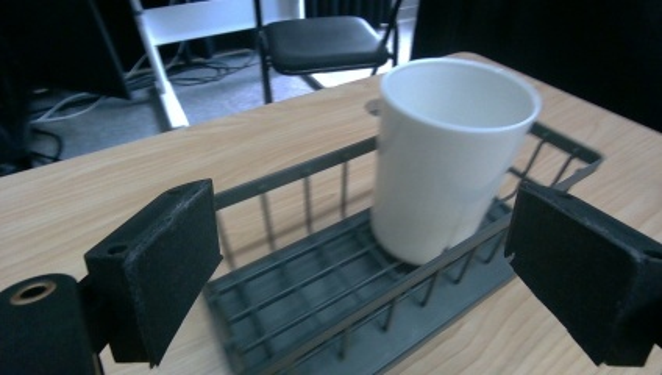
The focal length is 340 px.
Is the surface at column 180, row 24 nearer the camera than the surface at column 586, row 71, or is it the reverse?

the surface at column 586, row 71

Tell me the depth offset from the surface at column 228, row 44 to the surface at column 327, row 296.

-176.2 centimetres

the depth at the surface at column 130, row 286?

6.2 centimetres

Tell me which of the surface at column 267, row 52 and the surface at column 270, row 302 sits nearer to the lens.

the surface at column 270, row 302

